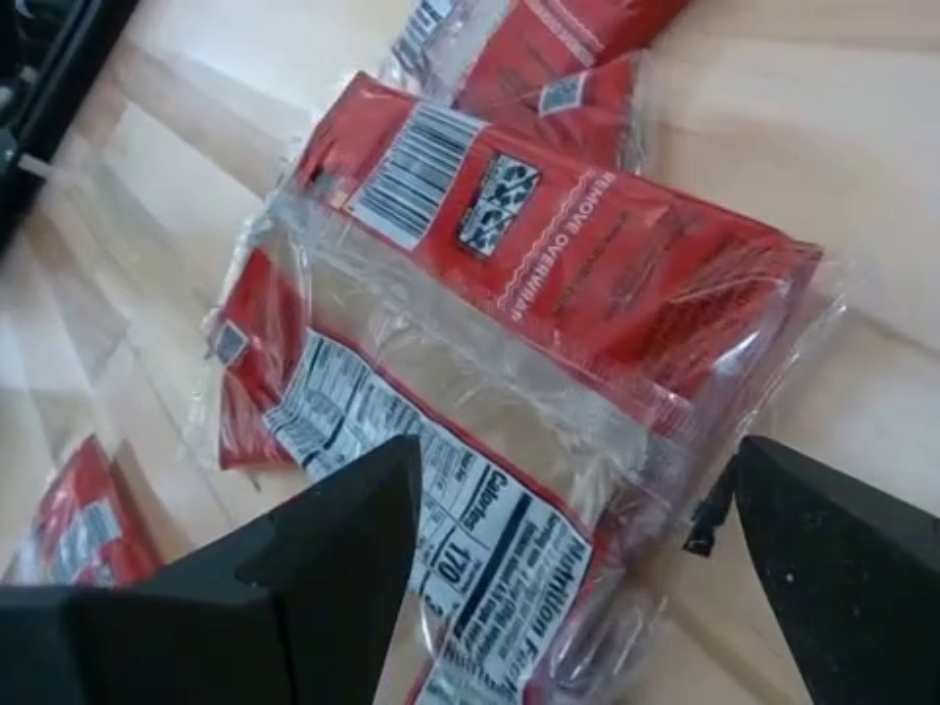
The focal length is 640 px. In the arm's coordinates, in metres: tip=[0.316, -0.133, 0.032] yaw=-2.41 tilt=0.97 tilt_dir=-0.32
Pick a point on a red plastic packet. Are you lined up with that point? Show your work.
Red plastic packet: at (89, 547)
Spot straight below the gripper: (645, 490)
Error right in the picture ≈ -0.235 m
Error up in the picture ≈ 0.006 m (measured in the arm's xy plane; from this camera angle, the point appears below the landing spot)
Picture right, in the arm's axes = (cos(yaw), sin(yaw)) = (cos(-2.41), sin(-2.41)) = (-0.744, -0.668)
Picture up, in the arm's axes = (-sin(yaw), cos(yaw)) = (0.668, -0.744)
Move = error right × picture right + error up × picture up = -0.235 × (-0.744, -0.668) + 0.006 × (0.668, -0.744) = (0.179, 0.153) m
New position = tip + move = (0.316, -0.133) + (0.179, 0.153) = (0.495, 0.020) m
Length of the move = √(0.179² + 0.153²) = 0.235 m
Lined up (within 0.02 m)? 0.235 ≥ 0.02, so no
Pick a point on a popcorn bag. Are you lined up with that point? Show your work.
Popcorn bag: at (498, 302)
Spot straight below the gripper: (645, 490)
Error right in the picture ≈ -0.026 m
Error up in the picture ≈ 0.045 m
Picture right, in the arm's axes = (cos(yaw), sin(yaw)) = (cos(-2.41), sin(-2.41)) = (-0.744, -0.668)
Picture up, in the arm's axes = (-sin(yaw), cos(yaw)) = (0.668, -0.744)
Move = error right × picture right + error up × picture up = -0.026 × (-0.744, -0.668) + 0.045 × (0.668, -0.744) = (0.049, -0.016) m
New position = tip + move = (0.316, -0.133) + (0.049, -0.016) = (0.365, -0.149) m
Length of the move = √(0.049² + (-0.016)²) = 0.052 m
Lined up (within 0.02 m)? 0.052 ≥ 0.02, so no
